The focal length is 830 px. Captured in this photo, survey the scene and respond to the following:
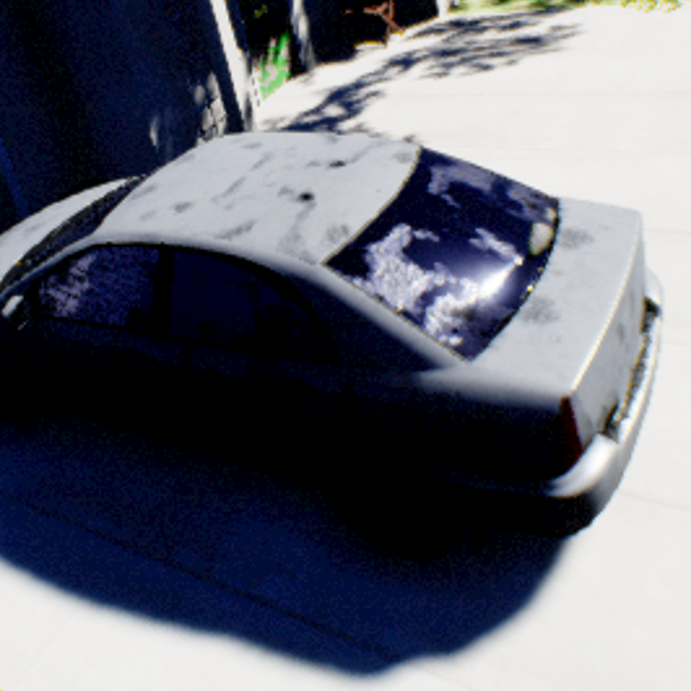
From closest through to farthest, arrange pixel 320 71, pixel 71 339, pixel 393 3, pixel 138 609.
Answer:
pixel 138 609, pixel 71 339, pixel 320 71, pixel 393 3

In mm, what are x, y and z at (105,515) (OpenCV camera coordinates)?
(-1459, 985, 5120)

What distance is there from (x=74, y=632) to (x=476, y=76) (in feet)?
24.1

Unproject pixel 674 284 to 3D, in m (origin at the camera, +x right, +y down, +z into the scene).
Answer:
(2.15, -0.46, 5.92)

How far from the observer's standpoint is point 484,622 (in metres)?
4.26

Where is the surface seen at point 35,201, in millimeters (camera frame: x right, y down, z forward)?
(-3436, -1576, 8707)

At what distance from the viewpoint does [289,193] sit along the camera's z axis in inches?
175

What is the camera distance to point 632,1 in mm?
10444

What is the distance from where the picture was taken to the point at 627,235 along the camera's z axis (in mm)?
4448

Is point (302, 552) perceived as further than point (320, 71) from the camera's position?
No

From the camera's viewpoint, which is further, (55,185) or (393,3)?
(393,3)

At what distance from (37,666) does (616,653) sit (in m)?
2.72

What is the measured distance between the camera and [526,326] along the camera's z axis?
397 cm

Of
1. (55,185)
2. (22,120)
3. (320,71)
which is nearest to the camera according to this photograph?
(22,120)

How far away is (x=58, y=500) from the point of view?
5.28 metres

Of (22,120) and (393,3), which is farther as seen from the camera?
(393,3)

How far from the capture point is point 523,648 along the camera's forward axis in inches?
163

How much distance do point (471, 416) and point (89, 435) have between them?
2971 millimetres

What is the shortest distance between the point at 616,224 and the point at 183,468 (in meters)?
2.90

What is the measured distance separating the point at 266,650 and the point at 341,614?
15.6 inches

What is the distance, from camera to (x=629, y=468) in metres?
4.80

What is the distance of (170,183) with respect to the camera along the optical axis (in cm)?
488

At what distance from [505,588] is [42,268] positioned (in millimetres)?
3069
